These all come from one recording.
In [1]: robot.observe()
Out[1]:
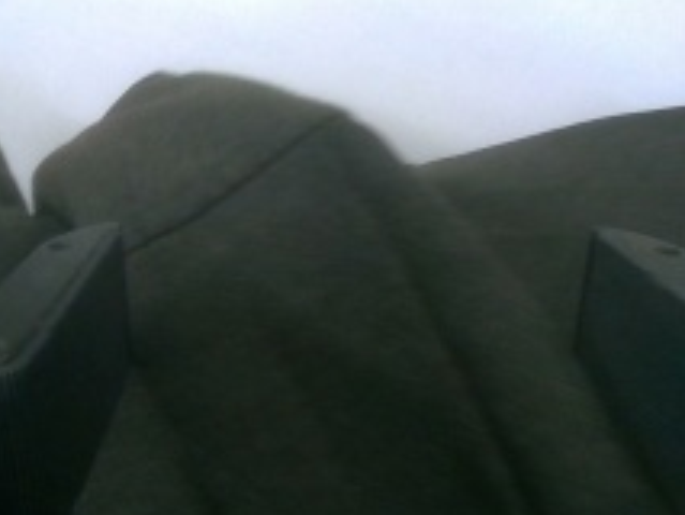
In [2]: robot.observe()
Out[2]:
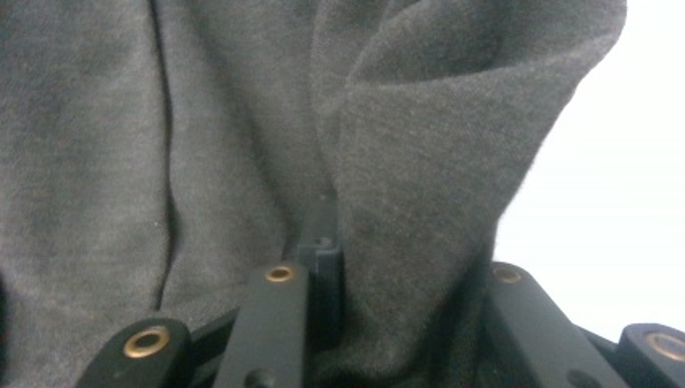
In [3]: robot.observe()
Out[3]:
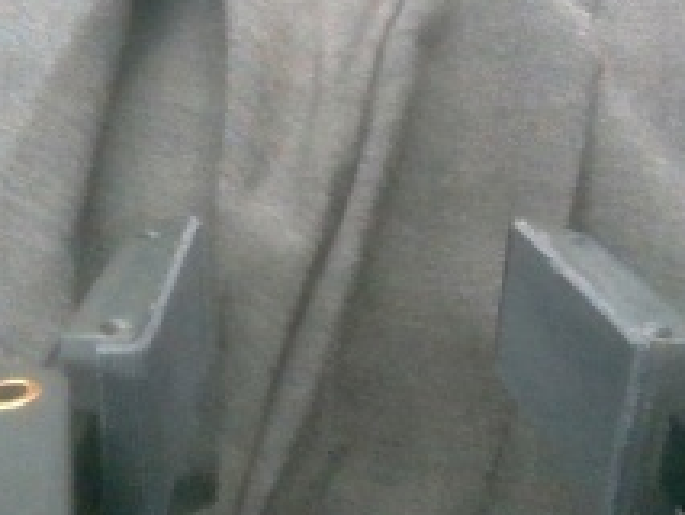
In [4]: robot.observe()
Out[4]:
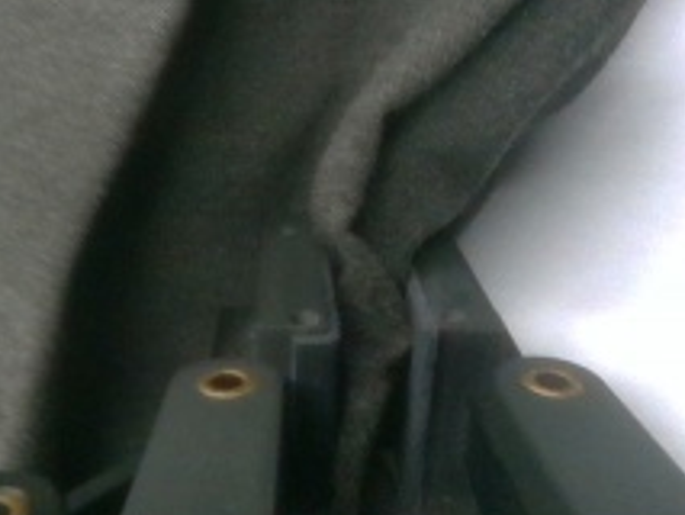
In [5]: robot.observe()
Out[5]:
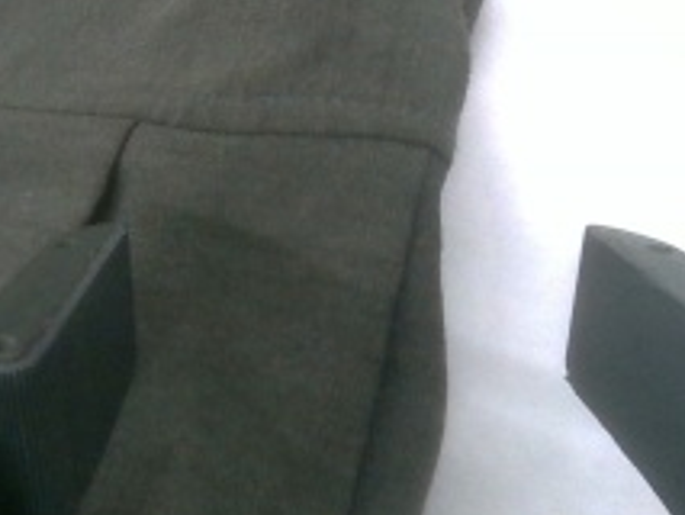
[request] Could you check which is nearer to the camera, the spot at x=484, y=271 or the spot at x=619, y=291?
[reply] the spot at x=619, y=291
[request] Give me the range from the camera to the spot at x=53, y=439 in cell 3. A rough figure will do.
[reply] 64 millimetres
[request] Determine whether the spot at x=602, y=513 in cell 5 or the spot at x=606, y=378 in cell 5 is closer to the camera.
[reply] the spot at x=606, y=378 in cell 5
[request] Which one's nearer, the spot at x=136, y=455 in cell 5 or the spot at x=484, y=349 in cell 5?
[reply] the spot at x=136, y=455 in cell 5
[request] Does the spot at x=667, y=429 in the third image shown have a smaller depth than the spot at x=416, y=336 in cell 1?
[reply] yes
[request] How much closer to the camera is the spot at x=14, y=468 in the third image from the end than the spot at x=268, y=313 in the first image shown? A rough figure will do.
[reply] 107 millimetres
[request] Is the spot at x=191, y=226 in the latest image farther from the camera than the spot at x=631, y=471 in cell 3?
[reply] yes
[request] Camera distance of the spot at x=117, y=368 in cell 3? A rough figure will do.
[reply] 72 millimetres
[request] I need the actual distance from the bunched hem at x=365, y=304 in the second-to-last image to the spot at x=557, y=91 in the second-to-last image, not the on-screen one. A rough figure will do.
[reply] 39 millimetres
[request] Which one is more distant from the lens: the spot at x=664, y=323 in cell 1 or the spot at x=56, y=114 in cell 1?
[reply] the spot at x=56, y=114 in cell 1
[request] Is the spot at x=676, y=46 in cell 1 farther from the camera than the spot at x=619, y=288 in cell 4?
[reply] yes
